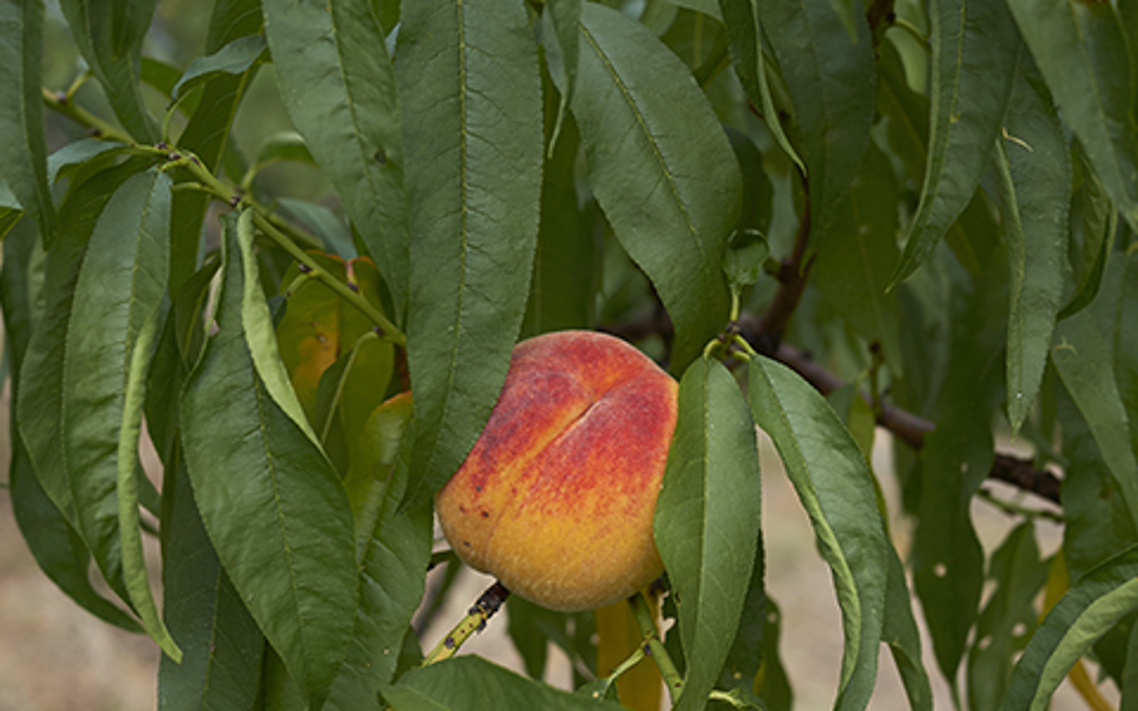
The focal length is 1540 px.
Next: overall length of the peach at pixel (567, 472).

~7.3 cm

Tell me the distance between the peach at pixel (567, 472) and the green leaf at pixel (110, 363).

~11.9 cm

